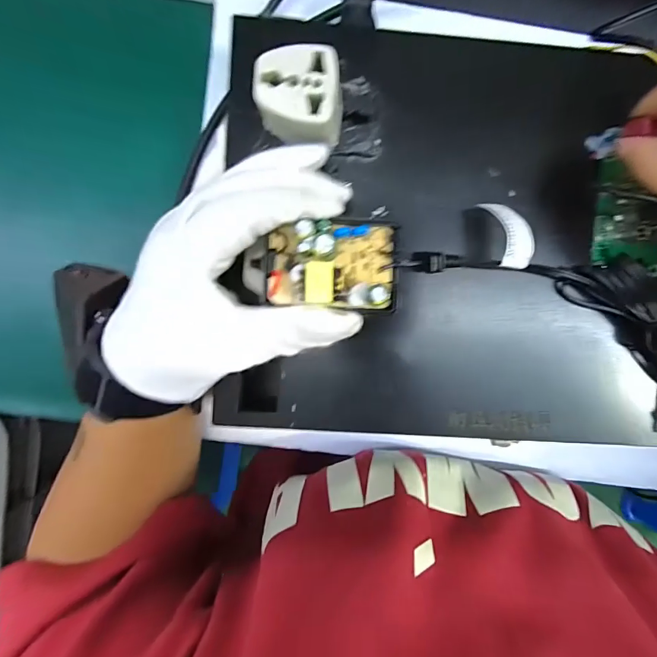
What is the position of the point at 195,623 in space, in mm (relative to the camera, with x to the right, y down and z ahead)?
(-59, 134, 194)

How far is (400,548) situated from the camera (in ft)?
0.642

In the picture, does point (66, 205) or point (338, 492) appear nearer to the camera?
point (338, 492)

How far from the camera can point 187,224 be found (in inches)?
6.43

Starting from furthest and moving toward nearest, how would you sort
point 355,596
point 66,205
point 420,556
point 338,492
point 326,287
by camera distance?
point 66,205, point 338,492, point 420,556, point 355,596, point 326,287

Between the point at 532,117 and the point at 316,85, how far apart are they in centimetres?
13.8

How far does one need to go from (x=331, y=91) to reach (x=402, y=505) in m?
0.213

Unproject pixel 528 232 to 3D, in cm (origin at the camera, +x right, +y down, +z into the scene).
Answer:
(10.0, -4.8, 18.3)

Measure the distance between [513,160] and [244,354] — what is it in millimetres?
200

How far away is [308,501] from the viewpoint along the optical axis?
0.753ft

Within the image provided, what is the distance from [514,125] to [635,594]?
0.260 metres

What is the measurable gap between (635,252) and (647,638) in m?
0.186

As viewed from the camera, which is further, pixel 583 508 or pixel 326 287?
pixel 583 508

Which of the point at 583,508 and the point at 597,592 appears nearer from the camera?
the point at 597,592

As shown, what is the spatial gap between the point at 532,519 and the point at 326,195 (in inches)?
8.02

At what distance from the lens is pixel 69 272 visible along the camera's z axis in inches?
9.09

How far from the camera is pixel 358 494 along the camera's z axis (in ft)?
0.736

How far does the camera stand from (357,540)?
19.9cm

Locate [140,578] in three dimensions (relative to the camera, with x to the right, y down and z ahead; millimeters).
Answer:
(-96, 130, 225)

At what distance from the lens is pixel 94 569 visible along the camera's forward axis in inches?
9.21

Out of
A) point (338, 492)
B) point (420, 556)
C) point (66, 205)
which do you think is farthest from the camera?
point (66, 205)

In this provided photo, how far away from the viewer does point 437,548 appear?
0.206 m

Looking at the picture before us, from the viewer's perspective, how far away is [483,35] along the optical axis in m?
0.213
